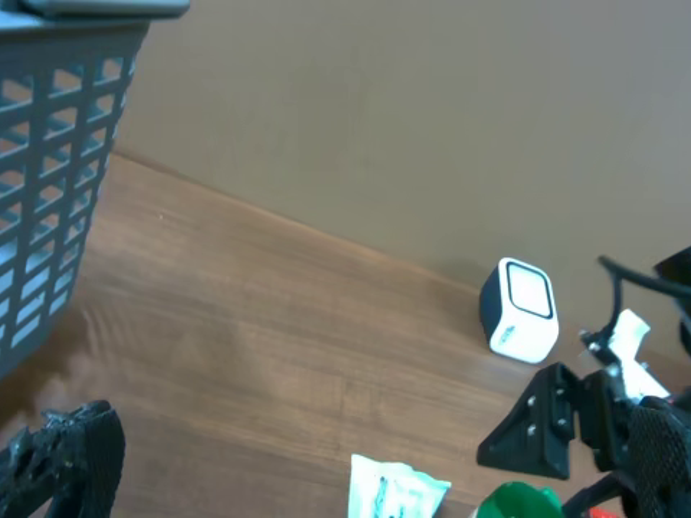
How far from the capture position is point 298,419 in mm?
420

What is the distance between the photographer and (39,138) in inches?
9.66

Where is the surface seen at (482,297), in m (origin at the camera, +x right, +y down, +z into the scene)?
(0.203, 0.056, 0.674)

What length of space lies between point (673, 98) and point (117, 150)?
2.475ft

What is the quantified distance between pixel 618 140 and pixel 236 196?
0.54 metres

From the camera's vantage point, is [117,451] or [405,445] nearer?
[117,451]

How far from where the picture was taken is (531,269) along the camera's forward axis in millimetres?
656

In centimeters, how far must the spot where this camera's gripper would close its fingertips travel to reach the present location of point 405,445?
37.1

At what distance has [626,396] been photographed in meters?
0.27

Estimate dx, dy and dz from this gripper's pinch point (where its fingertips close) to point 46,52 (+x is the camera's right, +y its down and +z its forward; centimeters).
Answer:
(-13.5, -12.2, 11.5)

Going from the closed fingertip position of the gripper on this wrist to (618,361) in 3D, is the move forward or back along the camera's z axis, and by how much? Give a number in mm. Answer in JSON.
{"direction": "forward", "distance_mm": 210}

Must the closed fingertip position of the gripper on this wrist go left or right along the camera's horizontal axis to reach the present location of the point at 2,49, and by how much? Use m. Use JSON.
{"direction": "left", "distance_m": 0.135}

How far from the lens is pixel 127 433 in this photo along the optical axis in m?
0.09

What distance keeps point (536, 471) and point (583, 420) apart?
42 millimetres

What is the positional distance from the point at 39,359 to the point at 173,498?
157mm

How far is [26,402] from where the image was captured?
351 millimetres

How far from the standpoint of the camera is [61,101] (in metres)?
0.24

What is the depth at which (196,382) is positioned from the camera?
415 millimetres

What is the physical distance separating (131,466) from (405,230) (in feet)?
2.08

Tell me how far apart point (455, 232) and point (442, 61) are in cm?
24.6

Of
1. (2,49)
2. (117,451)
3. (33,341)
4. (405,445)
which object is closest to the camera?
(117,451)

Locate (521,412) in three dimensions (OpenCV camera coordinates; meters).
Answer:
(0.117, 0.101, 0.299)

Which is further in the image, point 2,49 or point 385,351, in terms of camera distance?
point 385,351

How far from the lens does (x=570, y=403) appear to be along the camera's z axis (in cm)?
27.6

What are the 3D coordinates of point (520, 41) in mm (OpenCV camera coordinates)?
(216, -270, 558)

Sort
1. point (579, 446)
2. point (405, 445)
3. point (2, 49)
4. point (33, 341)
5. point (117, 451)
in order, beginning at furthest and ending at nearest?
point (579, 446) > point (405, 445) > point (33, 341) > point (2, 49) > point (117, 451)

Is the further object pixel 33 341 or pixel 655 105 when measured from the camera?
pixel 655 105
